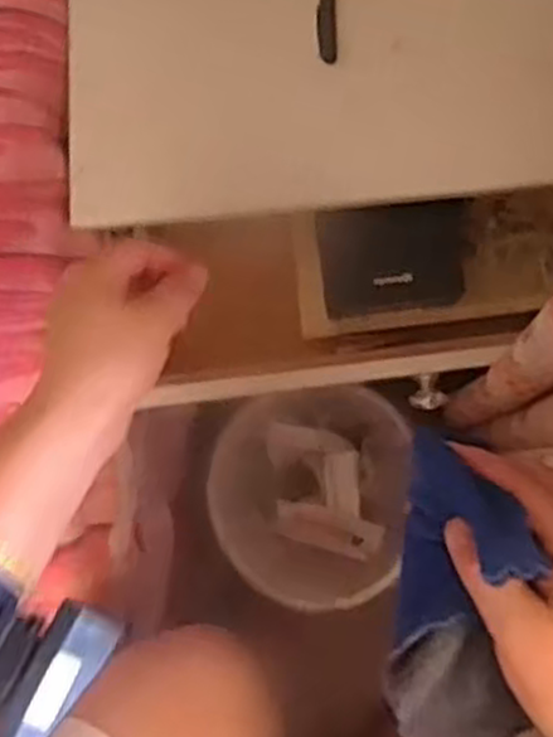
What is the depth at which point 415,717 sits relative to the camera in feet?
1.32

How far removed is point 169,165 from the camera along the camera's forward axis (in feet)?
2.15

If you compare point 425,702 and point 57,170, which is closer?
point 425,702

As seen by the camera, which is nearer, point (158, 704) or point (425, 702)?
point (425, 702)

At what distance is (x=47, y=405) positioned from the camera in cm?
39.8

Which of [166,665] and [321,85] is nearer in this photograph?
[166,665]

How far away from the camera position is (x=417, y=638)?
0.40 meters

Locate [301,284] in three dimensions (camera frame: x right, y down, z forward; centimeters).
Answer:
(1.9, -6.6, 68.1)

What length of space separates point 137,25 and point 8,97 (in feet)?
0.37

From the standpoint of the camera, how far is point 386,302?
67.3 cm

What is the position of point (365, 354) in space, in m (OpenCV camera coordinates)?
(0.068, -0.013, 0.680)

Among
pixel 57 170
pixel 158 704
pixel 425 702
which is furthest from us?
pixel 57 170

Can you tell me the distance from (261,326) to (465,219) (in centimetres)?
17.4

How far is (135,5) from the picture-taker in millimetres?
625

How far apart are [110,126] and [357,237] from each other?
7.94 inches

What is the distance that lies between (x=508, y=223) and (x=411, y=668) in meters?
0.39

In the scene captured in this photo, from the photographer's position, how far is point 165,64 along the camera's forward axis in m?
0.64

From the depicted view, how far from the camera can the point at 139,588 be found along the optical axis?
2.527 feet

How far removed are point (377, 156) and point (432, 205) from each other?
0.06 metres

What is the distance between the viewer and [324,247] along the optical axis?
677 mm

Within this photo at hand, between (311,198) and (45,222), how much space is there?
0.20m

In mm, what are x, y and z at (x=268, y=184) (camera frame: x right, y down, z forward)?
(-6, -141, 668)

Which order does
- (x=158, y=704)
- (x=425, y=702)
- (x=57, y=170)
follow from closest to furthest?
(x=425, y=702) < (x=158, y=704) < (x=57, y=170)
